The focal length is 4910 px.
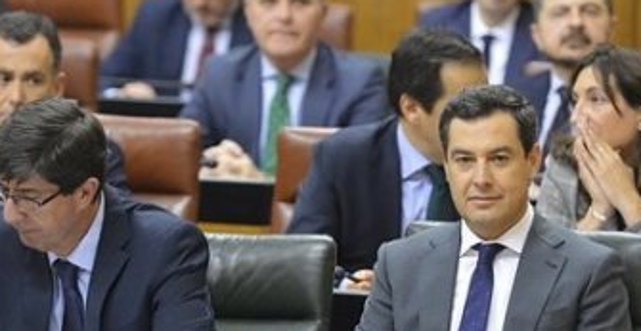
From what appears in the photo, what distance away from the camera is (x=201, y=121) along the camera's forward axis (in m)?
14.4

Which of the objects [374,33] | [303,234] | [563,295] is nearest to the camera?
[563,295]

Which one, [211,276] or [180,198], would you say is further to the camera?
[180,198]

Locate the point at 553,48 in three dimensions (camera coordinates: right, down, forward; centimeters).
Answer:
(67, -34, 1412)

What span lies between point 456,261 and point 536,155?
0.25 meters

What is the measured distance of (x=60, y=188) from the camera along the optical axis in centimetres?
903

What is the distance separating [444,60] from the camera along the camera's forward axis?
11.3m

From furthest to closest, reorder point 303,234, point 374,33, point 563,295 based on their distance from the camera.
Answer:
1. point 374,33
2. point 303,234
3. point 563,295

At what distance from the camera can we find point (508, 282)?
29.5 feet

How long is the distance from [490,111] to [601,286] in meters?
0.46

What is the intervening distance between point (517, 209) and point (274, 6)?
577 cm

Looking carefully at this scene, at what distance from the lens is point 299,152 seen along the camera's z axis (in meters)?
12.1

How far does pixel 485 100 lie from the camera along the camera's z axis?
907 cm

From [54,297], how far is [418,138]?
7.07 feet

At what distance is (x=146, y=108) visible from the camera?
14.7 meters

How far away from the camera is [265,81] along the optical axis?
14.5 m

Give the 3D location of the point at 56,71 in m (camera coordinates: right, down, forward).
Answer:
(-0.67, -0.24, 12.42)

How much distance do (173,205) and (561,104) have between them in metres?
2.01

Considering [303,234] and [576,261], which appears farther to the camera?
[303,234]

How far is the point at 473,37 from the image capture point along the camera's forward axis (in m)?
16.0

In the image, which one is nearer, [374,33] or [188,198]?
[188,198]

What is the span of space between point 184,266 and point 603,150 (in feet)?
6.05

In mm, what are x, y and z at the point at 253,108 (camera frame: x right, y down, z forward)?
(-197, -168, 14414)
